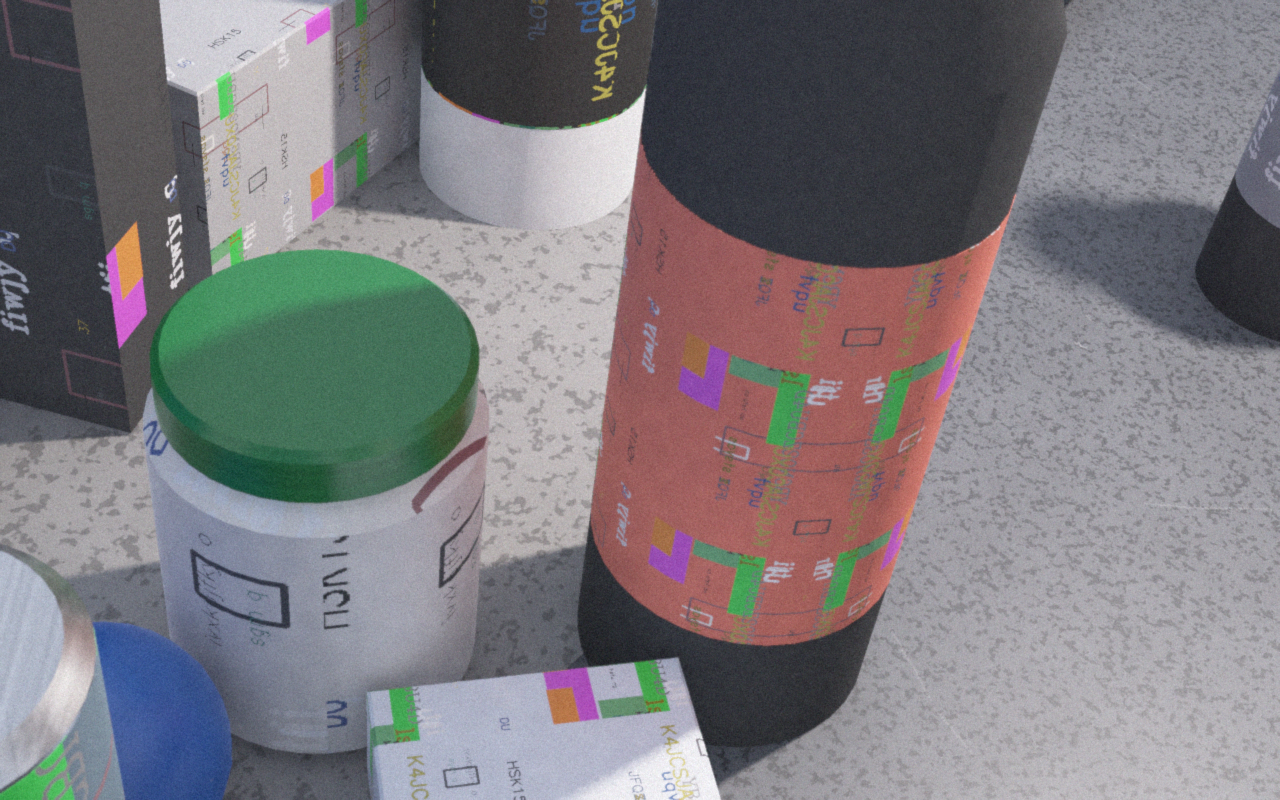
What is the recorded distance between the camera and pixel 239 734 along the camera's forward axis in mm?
377

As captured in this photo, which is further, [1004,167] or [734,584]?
[734,584]

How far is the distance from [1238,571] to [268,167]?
31.1 centimetres

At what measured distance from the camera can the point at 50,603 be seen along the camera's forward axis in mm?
241

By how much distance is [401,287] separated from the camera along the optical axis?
35.7 centimetres

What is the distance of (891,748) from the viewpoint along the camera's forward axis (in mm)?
404

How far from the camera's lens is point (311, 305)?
0.349 metres

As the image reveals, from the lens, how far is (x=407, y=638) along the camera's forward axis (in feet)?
1.183

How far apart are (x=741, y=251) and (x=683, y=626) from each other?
107 mm

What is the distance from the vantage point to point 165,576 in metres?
0.363

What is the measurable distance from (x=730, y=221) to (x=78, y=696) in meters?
0.140

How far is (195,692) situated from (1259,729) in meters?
0.269

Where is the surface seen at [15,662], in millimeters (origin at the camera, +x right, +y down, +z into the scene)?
(-90, 38, 233)

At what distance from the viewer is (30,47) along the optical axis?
0.374m

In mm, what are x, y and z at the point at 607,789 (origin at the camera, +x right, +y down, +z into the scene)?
(-7, 84, 349)

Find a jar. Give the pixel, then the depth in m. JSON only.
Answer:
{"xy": [317, 488], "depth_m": 0.322}

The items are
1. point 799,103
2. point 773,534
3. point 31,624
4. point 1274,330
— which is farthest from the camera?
point 1274,330

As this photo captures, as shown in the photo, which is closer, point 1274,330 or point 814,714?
point 814,714
